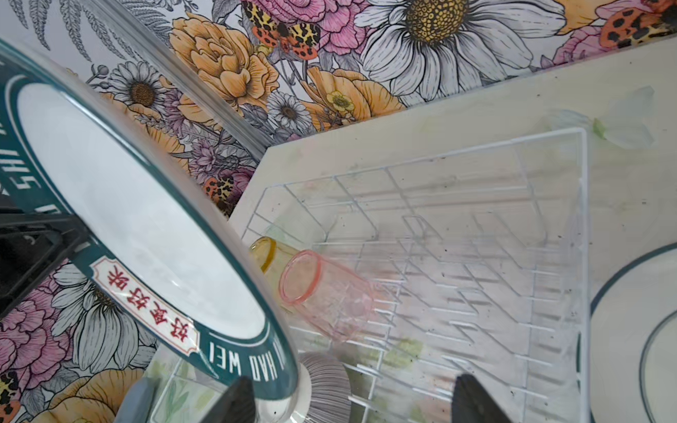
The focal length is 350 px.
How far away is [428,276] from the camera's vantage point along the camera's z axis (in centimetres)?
41.9

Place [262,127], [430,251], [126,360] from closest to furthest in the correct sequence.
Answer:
[430,251]
[126,360]
[262,127]

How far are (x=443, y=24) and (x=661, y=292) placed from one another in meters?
0.41

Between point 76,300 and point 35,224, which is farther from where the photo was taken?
point 76,300

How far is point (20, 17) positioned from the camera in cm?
67.7

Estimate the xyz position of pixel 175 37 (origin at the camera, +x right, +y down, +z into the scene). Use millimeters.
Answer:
(-365, -368, 779)

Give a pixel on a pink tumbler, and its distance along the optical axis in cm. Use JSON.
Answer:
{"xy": [328, 296], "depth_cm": 38.4}

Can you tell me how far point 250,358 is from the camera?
0.18 meters

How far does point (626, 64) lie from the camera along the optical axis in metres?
0.39

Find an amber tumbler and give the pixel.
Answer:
(263,251)

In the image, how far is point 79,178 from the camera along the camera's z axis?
184mm

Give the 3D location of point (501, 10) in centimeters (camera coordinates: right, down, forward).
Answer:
(22.2, -25.5, 44.9)

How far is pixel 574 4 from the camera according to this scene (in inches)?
16.11

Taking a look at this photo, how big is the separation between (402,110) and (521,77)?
22.6 centimetres

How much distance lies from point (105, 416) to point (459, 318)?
781mm

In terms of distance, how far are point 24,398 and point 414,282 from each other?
0.75 meters

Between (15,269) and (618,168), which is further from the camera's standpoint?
(618,168)

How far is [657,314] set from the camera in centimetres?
24.5

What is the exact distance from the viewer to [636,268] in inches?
10.05
